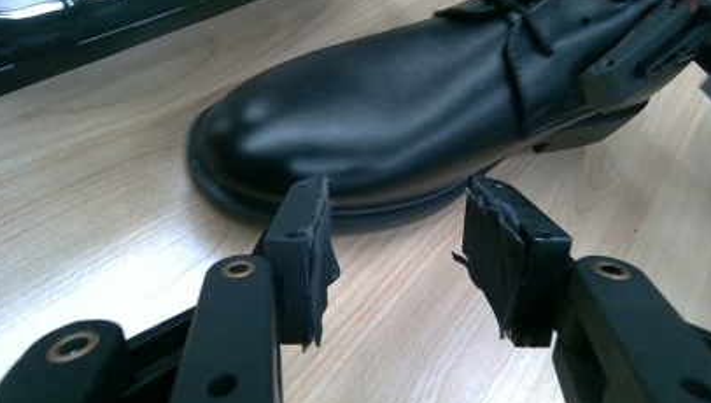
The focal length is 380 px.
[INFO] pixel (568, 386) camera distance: 6.9cm
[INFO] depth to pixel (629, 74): 14.8cm
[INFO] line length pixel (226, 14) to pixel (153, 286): 16.1cm
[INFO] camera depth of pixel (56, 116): 17.2cm
